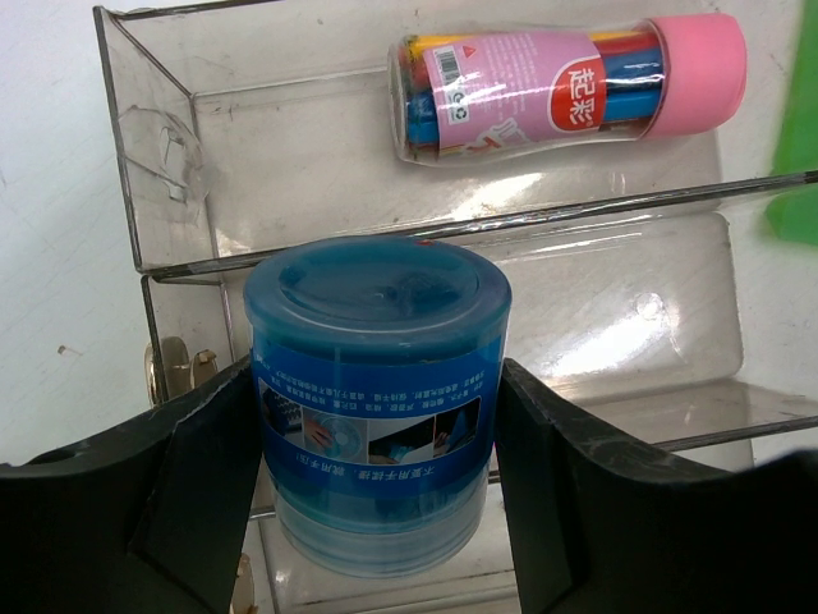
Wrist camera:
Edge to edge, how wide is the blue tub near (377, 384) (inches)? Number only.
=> 2.1
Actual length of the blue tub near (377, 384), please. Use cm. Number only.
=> 8.5
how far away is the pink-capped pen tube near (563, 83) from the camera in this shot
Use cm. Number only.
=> 16.7
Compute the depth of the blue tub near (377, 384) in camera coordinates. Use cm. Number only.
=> 9.6
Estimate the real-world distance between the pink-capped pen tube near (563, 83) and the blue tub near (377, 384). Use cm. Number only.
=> 13.0
